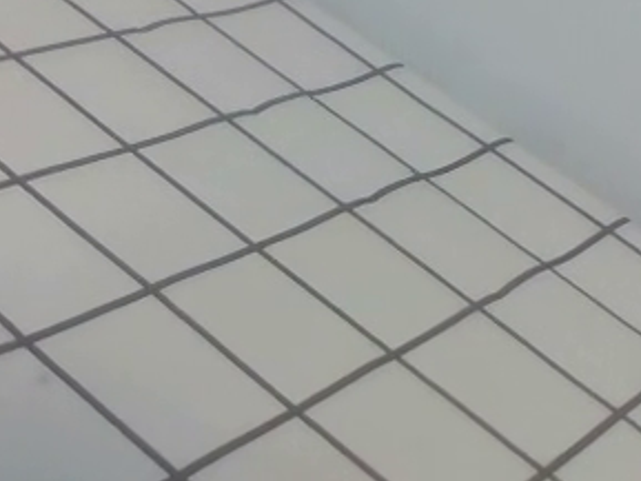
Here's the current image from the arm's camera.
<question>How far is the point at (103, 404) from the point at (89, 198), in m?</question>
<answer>Roughly 0.085 metres</answer>
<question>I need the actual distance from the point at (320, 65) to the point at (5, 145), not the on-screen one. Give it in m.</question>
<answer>Roughly 0.145 metres</answer>
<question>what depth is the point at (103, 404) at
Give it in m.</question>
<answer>Roughly 0.302 metres</answer>
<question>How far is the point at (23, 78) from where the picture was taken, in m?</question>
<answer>Roughly 0.411 metres</answer>
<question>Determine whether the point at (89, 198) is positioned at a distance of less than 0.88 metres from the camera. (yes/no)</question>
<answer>Yes</answer>
